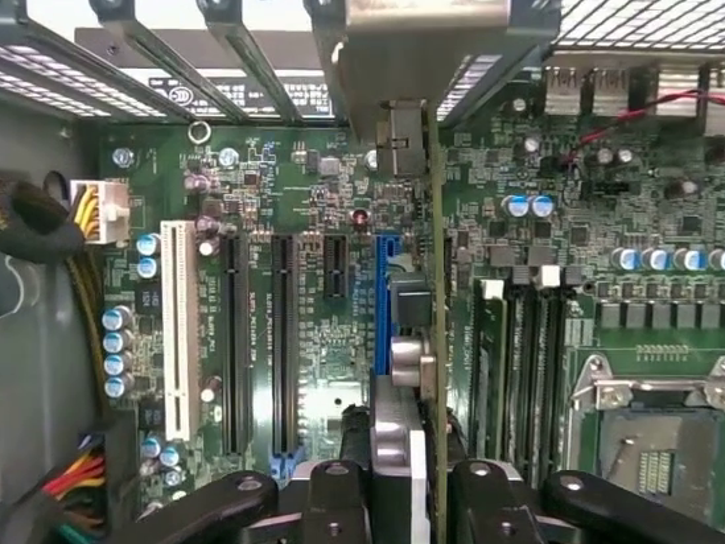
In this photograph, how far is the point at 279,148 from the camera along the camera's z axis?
207 millimetres

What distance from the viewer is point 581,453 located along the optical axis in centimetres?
21.8

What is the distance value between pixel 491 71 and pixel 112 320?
166 millimetres

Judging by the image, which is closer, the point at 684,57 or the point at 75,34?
the point at 75,34

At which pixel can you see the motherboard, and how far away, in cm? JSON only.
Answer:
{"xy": [289, 325], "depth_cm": 21.1}

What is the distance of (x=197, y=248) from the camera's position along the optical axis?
0.684ft

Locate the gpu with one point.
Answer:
[412, 338]

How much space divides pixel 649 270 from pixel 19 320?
236mm

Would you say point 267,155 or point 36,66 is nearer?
point 36,66

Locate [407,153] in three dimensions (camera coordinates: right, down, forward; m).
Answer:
(0.011, -0.028, 0.123)

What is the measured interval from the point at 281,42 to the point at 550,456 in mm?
191

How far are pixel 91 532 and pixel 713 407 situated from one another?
0.251m

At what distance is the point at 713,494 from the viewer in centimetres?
22.0

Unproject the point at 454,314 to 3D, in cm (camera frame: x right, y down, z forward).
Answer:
(3.8, 1.7, 21.3)

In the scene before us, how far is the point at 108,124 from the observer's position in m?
0.205

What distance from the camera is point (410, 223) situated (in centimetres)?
20.9

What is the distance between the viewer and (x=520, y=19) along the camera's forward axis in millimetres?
97

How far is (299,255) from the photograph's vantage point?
8.29 inches

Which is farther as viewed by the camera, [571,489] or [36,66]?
[36,66]
